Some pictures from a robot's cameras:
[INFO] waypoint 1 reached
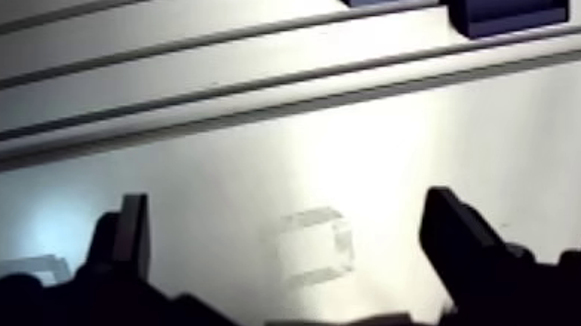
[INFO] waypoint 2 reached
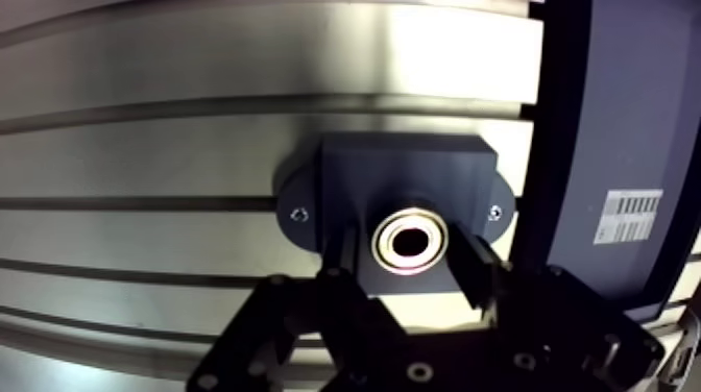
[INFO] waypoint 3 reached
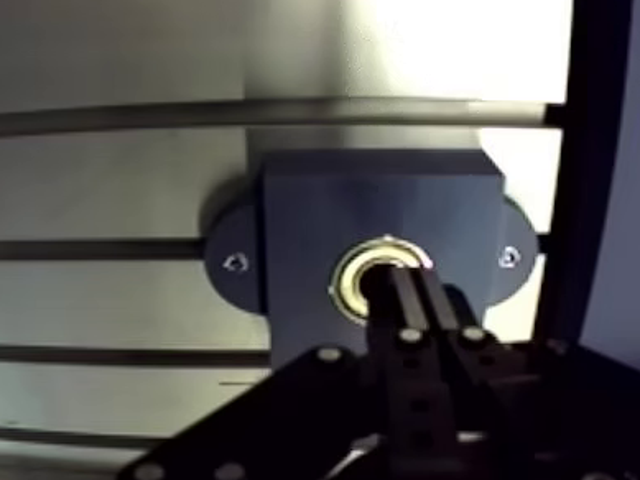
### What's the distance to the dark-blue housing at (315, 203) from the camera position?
Approx. 190 millimeters

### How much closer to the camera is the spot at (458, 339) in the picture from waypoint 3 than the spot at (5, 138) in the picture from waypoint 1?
353 millimeters

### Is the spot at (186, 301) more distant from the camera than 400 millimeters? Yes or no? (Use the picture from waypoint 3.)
No

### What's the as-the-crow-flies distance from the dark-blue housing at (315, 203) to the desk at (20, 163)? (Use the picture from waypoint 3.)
Approx. 107 millimeters

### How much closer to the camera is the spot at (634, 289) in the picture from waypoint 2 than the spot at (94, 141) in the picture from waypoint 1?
282 millimeters

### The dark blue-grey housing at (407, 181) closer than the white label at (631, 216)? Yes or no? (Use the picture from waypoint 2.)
Yes

